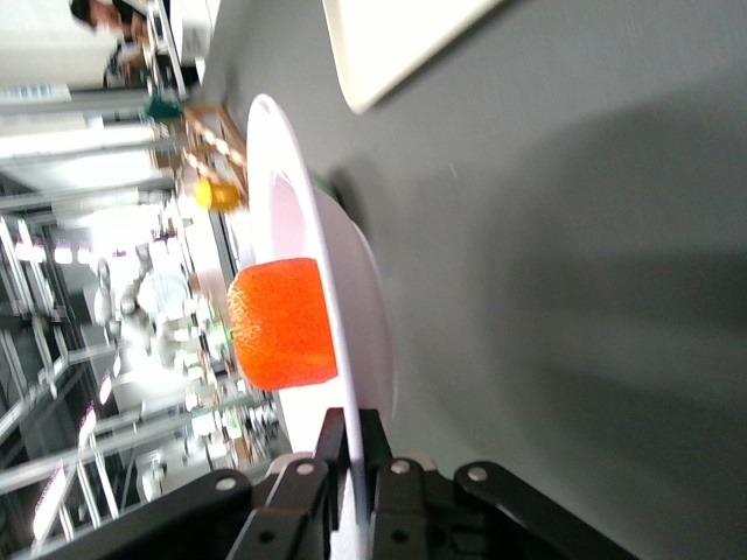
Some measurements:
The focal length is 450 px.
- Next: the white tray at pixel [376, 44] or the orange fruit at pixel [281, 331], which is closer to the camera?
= orange fruit
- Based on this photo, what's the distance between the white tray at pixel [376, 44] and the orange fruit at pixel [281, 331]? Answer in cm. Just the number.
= 27.9
